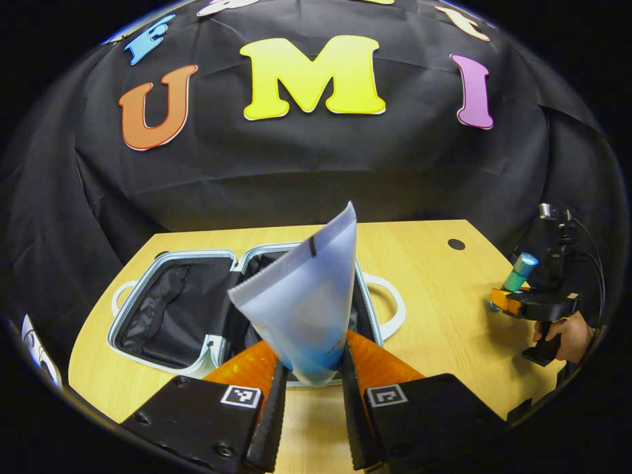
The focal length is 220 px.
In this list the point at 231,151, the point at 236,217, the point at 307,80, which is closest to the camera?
the point at 307,80

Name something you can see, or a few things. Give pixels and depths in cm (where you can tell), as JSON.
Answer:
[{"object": "bottle", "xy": [521, 269]}, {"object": "pale blue squeeze tube", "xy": [303, 300], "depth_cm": 6.9}, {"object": "wooden table", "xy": [428, 319], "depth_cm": 34.0}, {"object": "white suitcase", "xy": [158, 293], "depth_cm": 34.4}]

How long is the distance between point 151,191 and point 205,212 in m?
0.216

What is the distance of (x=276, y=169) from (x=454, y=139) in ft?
1.696

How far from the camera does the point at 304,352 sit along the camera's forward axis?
0.083 metres

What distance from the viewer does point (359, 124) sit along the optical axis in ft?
1.522

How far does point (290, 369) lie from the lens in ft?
0.320

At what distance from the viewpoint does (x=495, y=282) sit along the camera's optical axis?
1.280 feet

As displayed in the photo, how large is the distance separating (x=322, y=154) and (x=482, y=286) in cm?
54.0

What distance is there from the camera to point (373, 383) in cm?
7.3

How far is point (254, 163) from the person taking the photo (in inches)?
20.37

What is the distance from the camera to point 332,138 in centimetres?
48.5

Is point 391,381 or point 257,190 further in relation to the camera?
point 257,190

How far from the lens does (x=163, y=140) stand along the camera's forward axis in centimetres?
45.5

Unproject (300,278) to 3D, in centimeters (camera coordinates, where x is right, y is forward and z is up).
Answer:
(-0.5, 6.6, -1.5)

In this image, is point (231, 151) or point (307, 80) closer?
point (307, 80)

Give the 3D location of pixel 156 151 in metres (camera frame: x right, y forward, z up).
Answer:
(-0.479, 0.469, 0.295)

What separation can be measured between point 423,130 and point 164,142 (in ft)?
2.384
